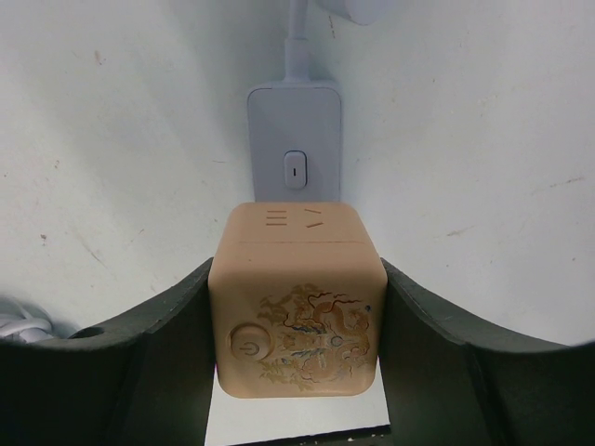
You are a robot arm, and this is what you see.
Q1. will need to grip the tan cube, how wide is it
(in millimetres)
A1. 54 mm

Q2. Where along the depth axis is the tan cube, counting from the camera? (in millimetres)
A2. 110 mm

